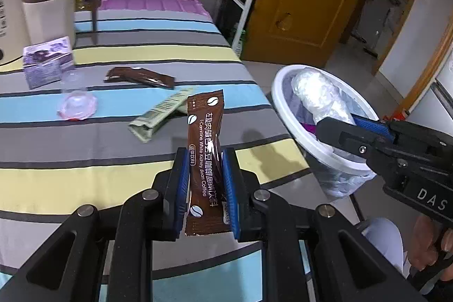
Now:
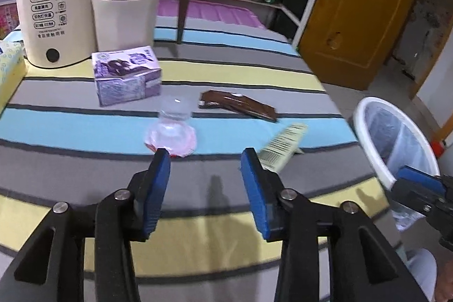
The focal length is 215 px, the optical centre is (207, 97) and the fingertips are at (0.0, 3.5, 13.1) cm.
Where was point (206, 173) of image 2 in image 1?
[99, 132]
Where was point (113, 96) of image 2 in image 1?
[37, 79]
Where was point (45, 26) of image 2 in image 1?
out of view
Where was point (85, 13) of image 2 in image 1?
[20, 16]
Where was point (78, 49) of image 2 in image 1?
[18, 47]
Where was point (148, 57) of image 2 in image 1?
[64, 45]
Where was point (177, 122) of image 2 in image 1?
[84, 94]
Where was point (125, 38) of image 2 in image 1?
[48, 32]
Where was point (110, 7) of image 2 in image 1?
[35, 9]
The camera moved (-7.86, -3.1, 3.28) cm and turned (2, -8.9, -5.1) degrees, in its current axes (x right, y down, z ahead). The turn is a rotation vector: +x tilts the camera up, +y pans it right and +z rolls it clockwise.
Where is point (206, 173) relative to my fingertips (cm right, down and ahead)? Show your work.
In image 1: (99, 132)
Lens distortion: too large to triangulate
Depth by eye ≈ 17.5 cm
Right of the camera ≈ -0.1 cm
Down from the camera ≈ 6.5 cm
Offset = (right, down, depth) - fingertips = (-0.1, 6.5, 17.5) - (0.0, 3.5, 13.1) = (-0.1, 3.0, 4.4) cm
Between the fingers? no
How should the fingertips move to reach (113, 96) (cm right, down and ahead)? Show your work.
In image 1: (37, 79)
Lens distortion: too large to triangulate
Depth by eye ≈ 20.2 cm
Right of the camera ≈ -9.5 cm
Down from the camera ≈ -0.1 cm
Offset = (right, down, depth) - fingertips = (-9.5, -0.1, 20.2) - (0.0, 3.5, 13.1) = (-9.5, -3.6, 7.1) cm
Between the fingers? no
